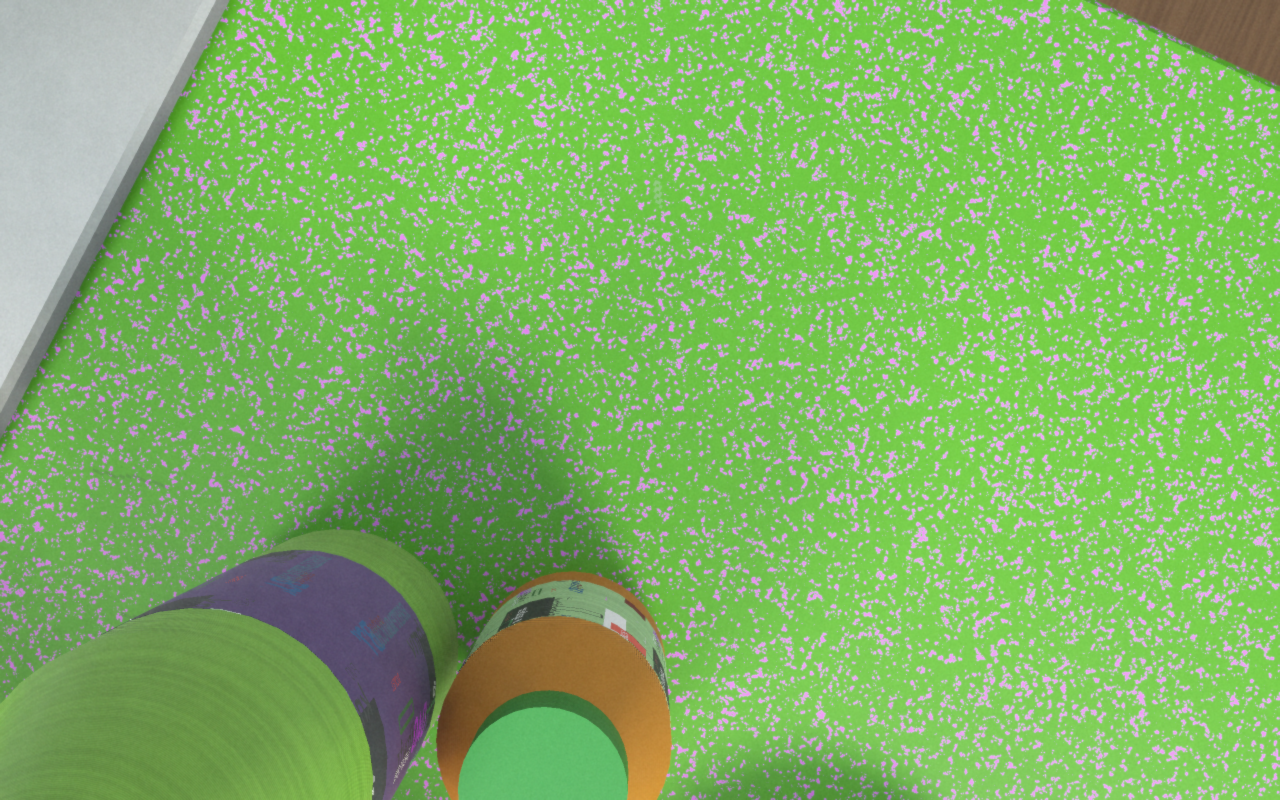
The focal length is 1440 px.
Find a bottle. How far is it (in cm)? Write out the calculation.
Pixel: (560, 699)
Edges: (451, 685), (667, 685)
Span in pixels = 667 - 451 = 216 px
Real span ≈ 4.3 cm
Depth = focal length · real span / span in pixels = 1440 · 4.3 / 216 = 28.7 cm
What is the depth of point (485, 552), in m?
0.360
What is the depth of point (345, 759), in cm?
22.9
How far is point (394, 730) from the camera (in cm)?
26.8
